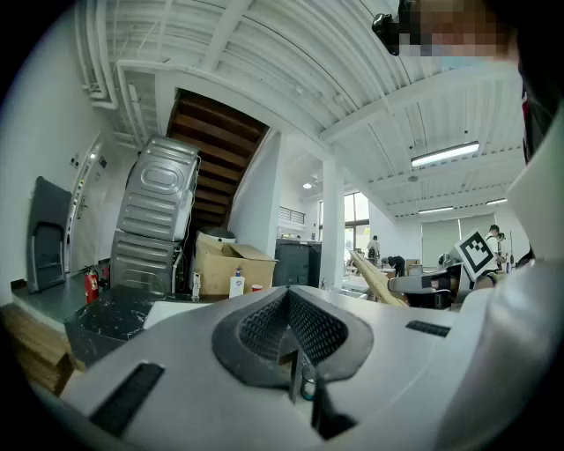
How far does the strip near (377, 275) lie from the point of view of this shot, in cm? The depth is 21.4 cm.
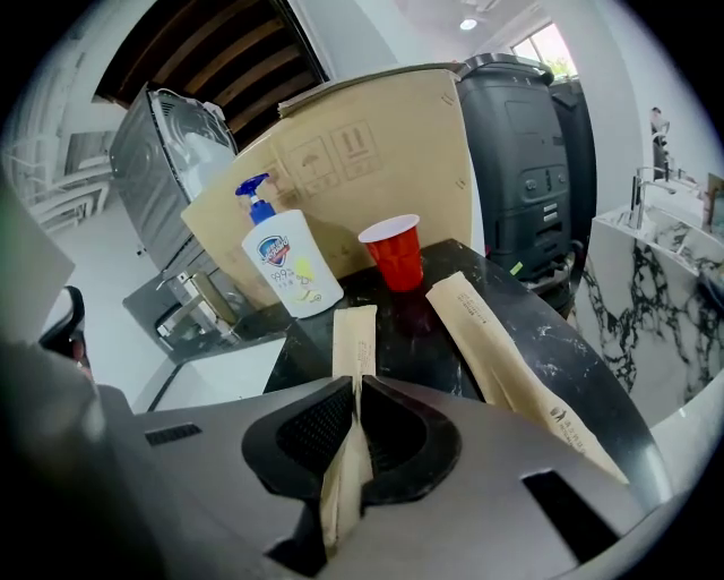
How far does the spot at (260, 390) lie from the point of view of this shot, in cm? The depth is 17.0 cm.
